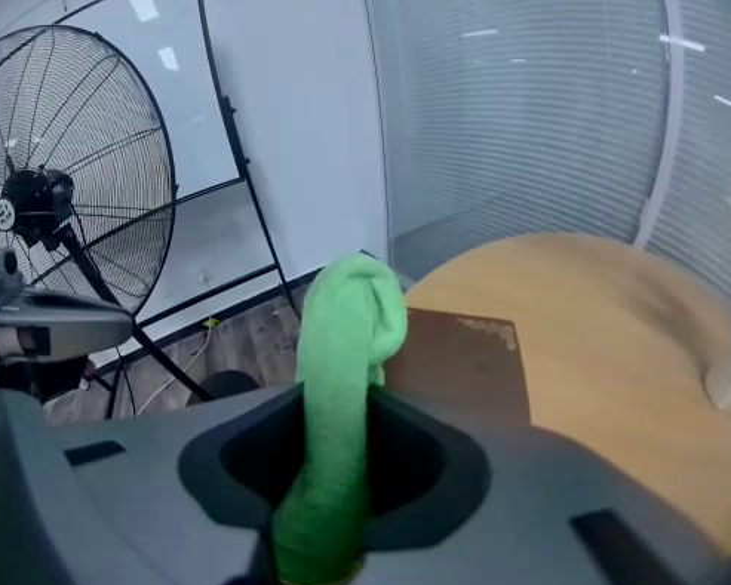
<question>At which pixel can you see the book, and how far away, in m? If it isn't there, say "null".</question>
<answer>(x=458, y=360), 0.17 meters</answer>
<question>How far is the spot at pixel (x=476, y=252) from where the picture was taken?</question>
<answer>0.36 meters.</answer>
